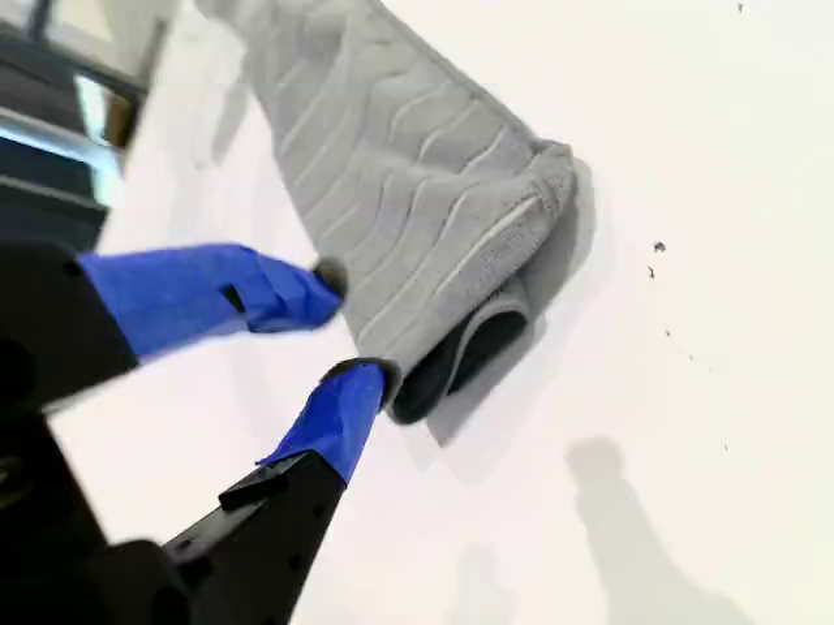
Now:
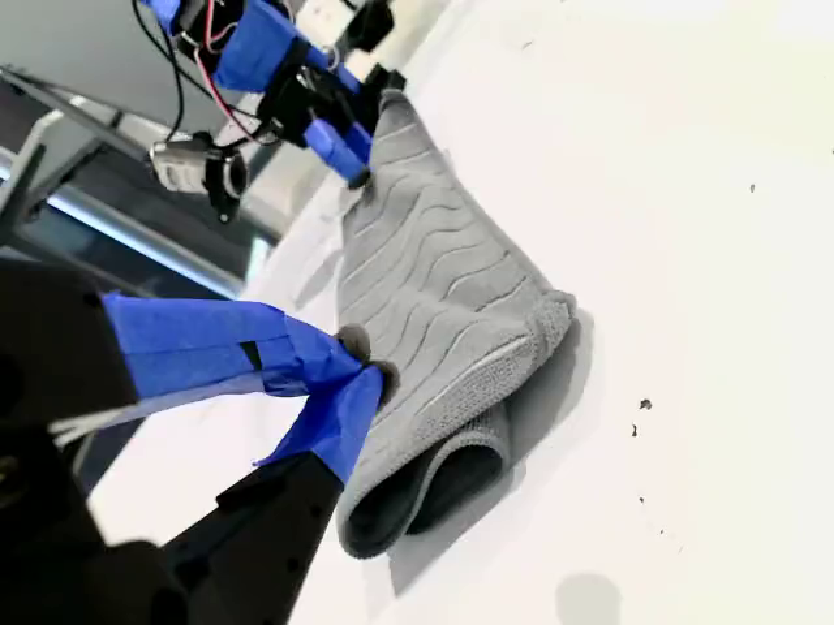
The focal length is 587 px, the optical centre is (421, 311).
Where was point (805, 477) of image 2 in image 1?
[823, 292]
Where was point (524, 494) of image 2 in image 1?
[550, 343]
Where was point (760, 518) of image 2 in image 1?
[784, 333]
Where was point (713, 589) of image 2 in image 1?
[748, 397]
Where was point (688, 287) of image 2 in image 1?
[689, 122]
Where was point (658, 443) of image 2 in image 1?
[678, 279]
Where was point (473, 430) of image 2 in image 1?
[498, 298]
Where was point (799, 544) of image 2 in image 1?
[823, 350]
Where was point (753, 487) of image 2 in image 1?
[775, 307]
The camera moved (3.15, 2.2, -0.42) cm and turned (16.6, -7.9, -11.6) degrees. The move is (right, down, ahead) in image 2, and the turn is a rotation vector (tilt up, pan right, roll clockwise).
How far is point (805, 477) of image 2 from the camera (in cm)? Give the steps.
In image 1: (823, 292)
Lens distortion: small
Without the rotation = (823, 292) rotated by (-16.6, 7.9, 11.6) degrees = (960, 580)
Parallax in x = 960 − 805 = 155 px
Pixels from centre = 960 − 421 = 539 px
Depth = (focal length × move right − pixels from centre × move ahead) / parallax = (587 × 3.15 − 539 × (-0.42)) / 155 = (1849.05 − (-226.38)) / 155 = 2075.43 / 155 = 13.4 cm
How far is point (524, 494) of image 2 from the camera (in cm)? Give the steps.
In image 1: (550, 343)
Lens distortion: small
Without the rotation = (550, 343) rotated by (-16.6, 7.9, 11.6) degrees = (622, 564)
Parallax in x = 622 − 524 = 98 px
Pixels from centre = 622 − 421 = 201 px
Depth = (focal length × move right − pixels from centre × move ahead) / parallax = (587 × 3.15 − 201 × (-0.42)) / 98 = (1849.05 − (-84.42)) / 98 = 1933.47 / 98 = 19.7 cm
